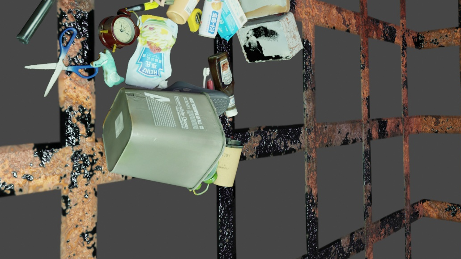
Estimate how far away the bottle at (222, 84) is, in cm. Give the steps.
Edges: (216, 53), (231, 117)
Physical size across the line of sight ≈ 19.8 cm
Size in pixels = √((231 − 216)² + (117 − 53)²) = 66 px
Focal length ≈ 410 px
Depth = focal length × physical size / size in pixels = 410 × 19.8 / 66 = 123.0 cm
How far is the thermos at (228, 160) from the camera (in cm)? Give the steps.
Edges: (234, 139), (222, 186)
Physical size across the line of sight ≈ 14.4 cm
Size in pixels = √((234 − 222)² + (186 − 139)²) = 49 px
Depth = focal length × physical size / size in pixels = 410 × 14.4 / 49 = 120.5 cm
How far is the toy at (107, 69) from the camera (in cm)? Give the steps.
Edges: (99, 52), (122, 82)
Physical size across the line of sight ≈ 8.8 cm
Size in pixels = √((122 − 99)² + (82 − 52)²) = 38 px
Depth = focal length × physical size / size in pixels = 410 × 8.8 / 38 = 94.9 cm
